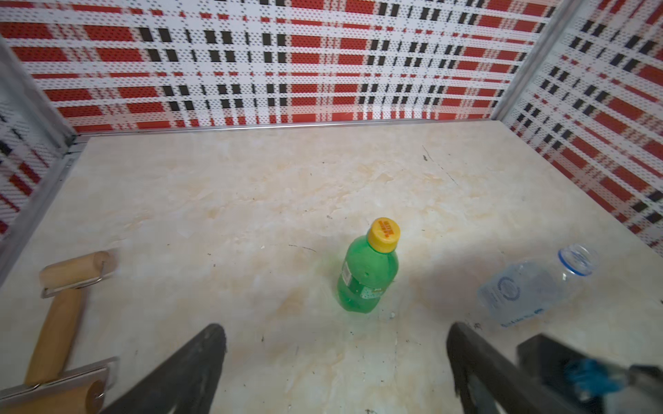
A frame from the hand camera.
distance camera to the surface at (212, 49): 48.0cm
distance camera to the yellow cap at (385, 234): 22.0cm
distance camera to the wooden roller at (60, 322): 26.0cm
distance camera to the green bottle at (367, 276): 24.8cm
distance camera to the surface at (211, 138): 52.9cm
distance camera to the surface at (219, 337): 8.8cm
